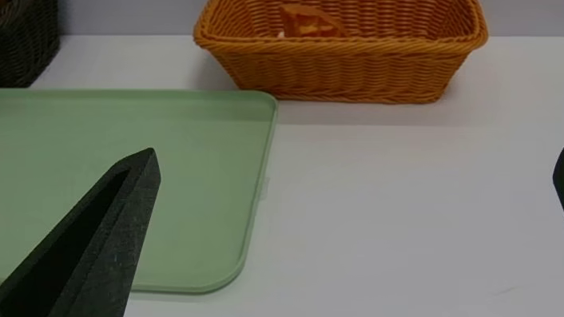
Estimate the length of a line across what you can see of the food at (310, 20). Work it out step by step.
Actual size ≈ 6.2 cm
Opposite edges: (282, 20), (339, 20)
Apparent size = 339 - 282 = 57 px
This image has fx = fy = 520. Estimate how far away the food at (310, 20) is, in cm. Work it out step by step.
Depth = focal length × actual size / apparent size = 520 × 6.2 / 57 = 56.6 cm
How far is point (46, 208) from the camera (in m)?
0.456
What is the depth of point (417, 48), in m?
0.479
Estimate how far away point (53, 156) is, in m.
0.510
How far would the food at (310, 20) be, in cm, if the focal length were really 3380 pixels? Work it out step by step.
Depth = focal length × actual size / apparent size = 3380 × 6.2 / 57 = 367.6 cm
